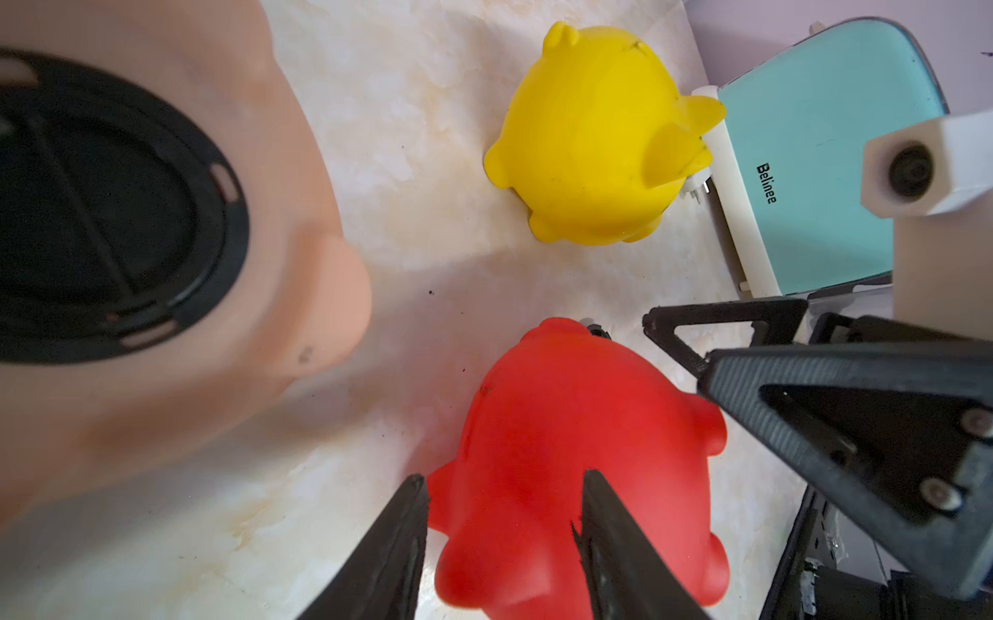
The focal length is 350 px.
How far across, left or right, is the red piggy bank from the jaws, in mm?

right 25

How far past the fingertips, in the pointing direction, is the red piggy bank, in mm? Leave out the unit.

26

How far above or below the gripper's pointing line is the red piggy bank in the wrist camera image, in mm?

up 4

